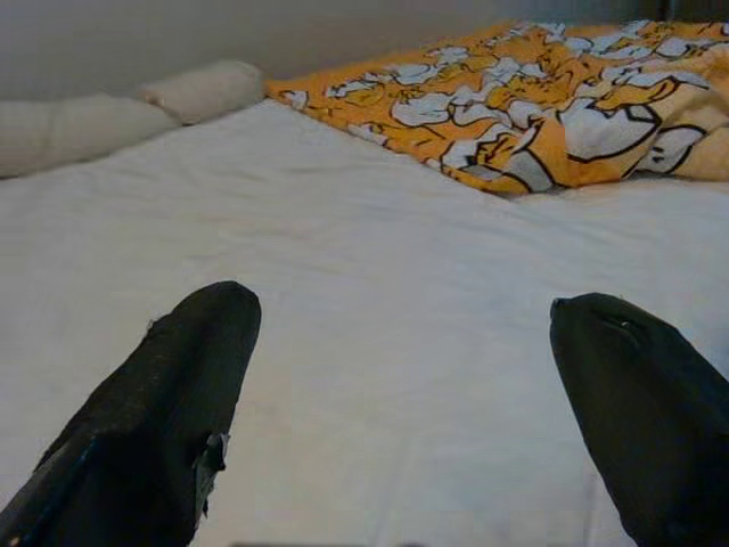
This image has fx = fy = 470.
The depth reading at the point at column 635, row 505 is 7.3 centimetres.
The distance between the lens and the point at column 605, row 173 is 57.3 centimetres.
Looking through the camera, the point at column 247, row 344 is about 9.7 centimetres away.
